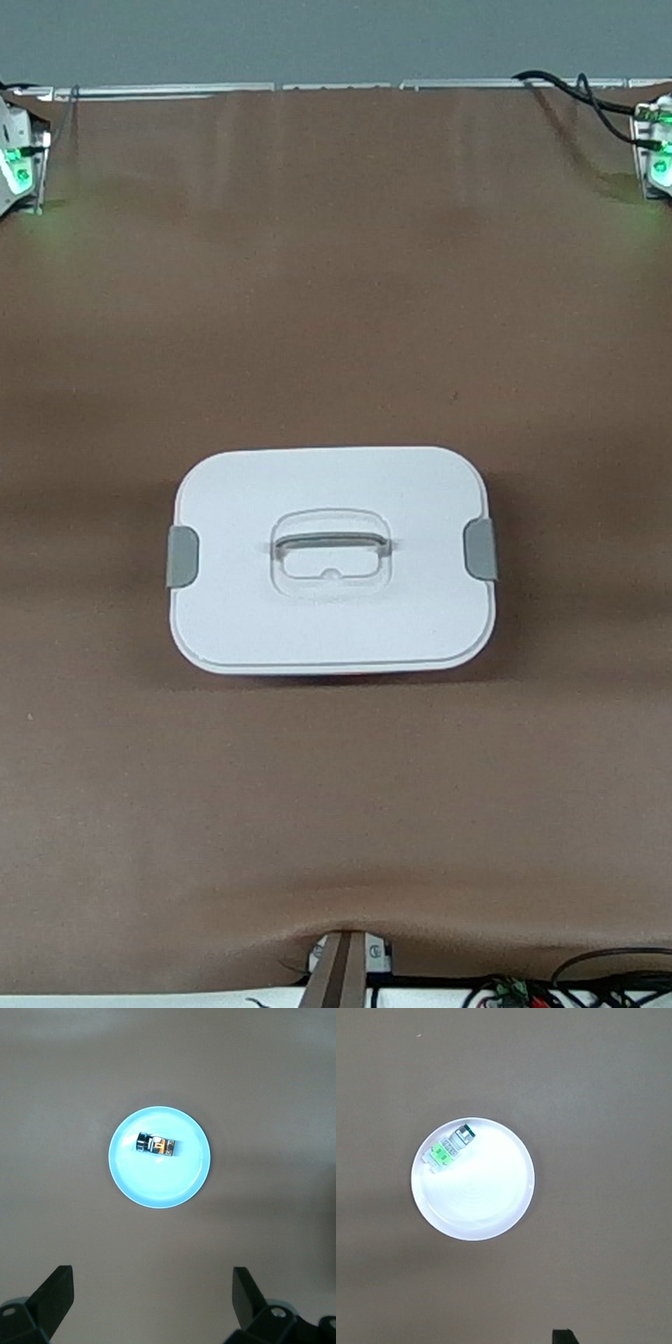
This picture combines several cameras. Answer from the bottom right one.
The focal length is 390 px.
### Please give the three-axis offset from the jaws to the pink plate seen at (x=483, y=1202). Use a full sentence.
To land the fingertips on the pink plate seen at (x=483, y=1202), translate the gripper 44 mm right, 4 mm up and 434 mm forward.

